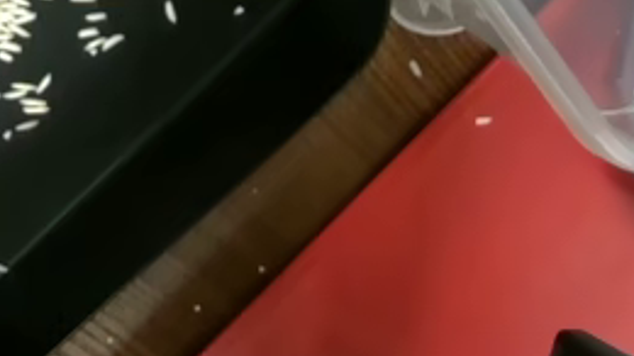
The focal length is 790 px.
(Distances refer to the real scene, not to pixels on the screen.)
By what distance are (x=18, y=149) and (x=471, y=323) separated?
0.588ft

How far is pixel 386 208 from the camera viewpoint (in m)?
0.278

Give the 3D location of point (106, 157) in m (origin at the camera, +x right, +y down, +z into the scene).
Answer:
(-0.064, -0.006, 0.234)

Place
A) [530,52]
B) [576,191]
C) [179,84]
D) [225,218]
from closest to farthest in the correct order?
[530,52] → [179,84] → [225,218] → [576,191]

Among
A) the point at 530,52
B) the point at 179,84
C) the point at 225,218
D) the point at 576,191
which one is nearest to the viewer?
the point at 530,52

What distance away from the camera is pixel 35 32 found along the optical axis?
209 mm

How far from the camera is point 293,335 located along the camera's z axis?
0.290 m

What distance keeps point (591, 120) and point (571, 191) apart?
0.152 m

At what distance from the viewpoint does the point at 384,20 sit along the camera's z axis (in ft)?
0.652

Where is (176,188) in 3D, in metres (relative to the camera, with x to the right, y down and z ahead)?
(-0.039, 0.003, 0.219)

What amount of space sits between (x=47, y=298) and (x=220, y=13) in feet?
0.321

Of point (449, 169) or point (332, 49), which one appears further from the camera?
point (449, 169)

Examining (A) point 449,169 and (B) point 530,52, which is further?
(A) point 449,169

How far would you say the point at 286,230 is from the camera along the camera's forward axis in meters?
0.272

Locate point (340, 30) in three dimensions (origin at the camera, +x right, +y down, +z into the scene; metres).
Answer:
(0.005, -0.039, 0.213)

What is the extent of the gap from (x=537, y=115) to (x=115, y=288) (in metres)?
0.153

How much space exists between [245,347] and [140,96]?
10.4 cm

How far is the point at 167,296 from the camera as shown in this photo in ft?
0.882

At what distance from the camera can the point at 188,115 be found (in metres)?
0.233

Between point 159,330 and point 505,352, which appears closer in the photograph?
point 159,330

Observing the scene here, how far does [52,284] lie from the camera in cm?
23.0

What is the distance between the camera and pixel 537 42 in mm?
141

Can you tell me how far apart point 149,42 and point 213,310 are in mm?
102
